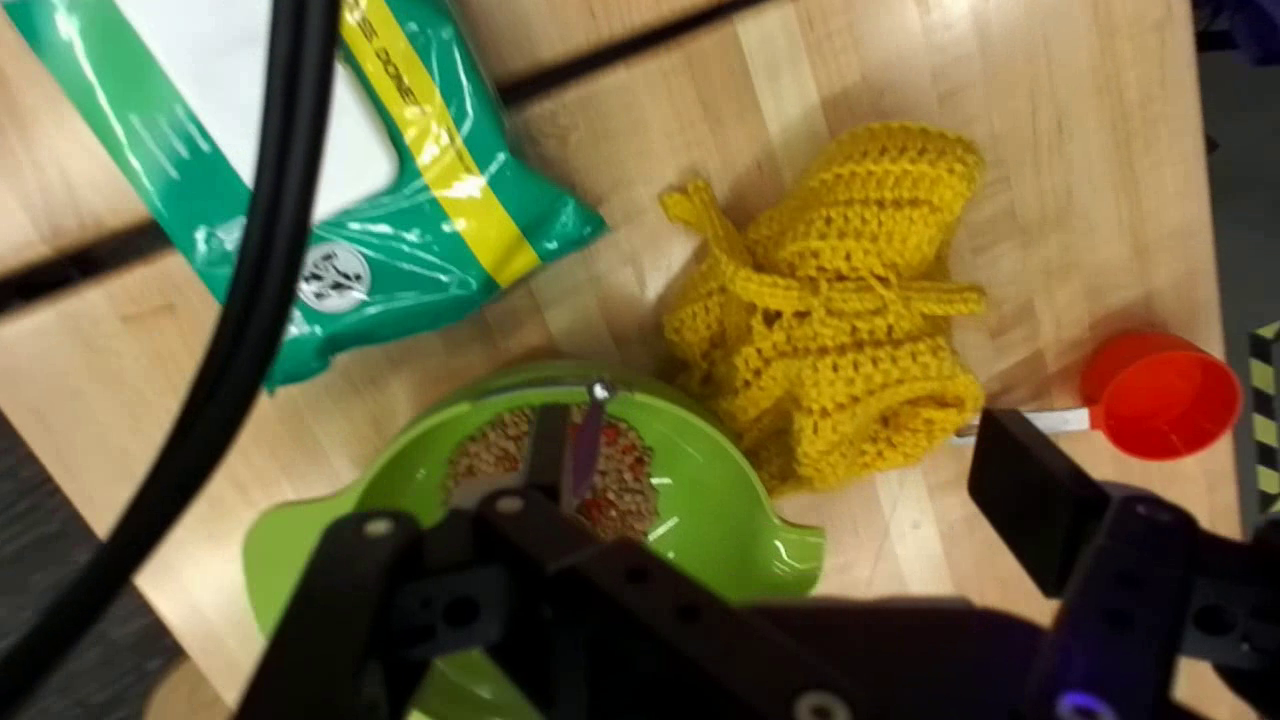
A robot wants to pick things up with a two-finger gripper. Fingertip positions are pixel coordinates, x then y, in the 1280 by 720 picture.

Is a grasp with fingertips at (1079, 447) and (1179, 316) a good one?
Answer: Yes

